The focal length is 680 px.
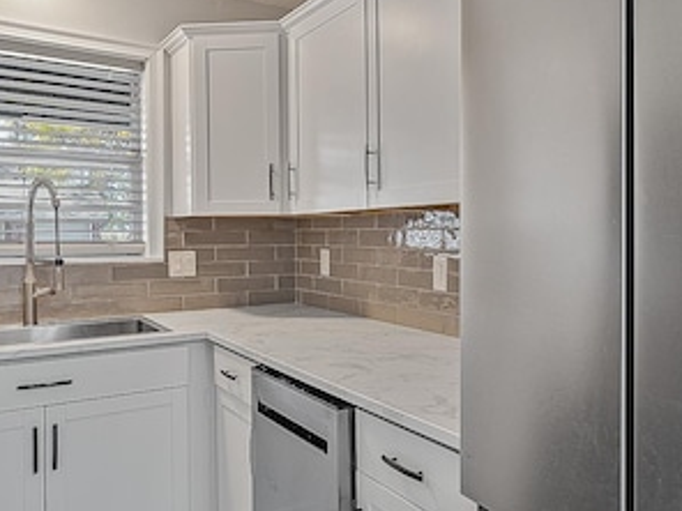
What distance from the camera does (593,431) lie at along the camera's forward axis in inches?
32.2

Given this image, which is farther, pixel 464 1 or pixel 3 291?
pixel 3 291

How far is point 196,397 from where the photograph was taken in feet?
8.59

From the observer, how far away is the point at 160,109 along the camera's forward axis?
3.15m

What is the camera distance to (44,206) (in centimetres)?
300

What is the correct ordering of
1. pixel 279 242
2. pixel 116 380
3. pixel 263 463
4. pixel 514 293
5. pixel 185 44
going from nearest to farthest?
pixel 514 293 < pixel 263 463 < pixel 116 380 < pixel 185 44 < pixel 279 242

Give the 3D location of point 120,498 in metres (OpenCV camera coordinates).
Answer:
(-0.72, 0.81, 2.49)

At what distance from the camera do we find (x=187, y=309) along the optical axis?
10.6 feet

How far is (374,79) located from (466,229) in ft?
4.06

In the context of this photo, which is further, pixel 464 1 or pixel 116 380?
pixel 116 380

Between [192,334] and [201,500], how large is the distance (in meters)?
0.60

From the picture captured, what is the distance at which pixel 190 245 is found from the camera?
324 centimetres

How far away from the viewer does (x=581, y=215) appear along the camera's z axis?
2.69ft

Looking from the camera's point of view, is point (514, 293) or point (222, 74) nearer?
point (514, 293)

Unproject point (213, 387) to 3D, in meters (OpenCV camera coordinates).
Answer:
(-0.45, 0.48, 2.63)

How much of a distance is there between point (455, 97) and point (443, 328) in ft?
3.18

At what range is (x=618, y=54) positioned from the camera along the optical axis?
76 cm

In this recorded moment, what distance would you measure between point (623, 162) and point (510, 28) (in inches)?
11.8

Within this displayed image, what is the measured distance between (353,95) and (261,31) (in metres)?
0.77

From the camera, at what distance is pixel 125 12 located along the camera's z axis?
3052 mm

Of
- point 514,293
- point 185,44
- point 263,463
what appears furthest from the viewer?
point 185,44

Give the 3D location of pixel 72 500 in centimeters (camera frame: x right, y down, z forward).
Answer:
(-85, 79, 243)

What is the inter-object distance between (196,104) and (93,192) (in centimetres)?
62
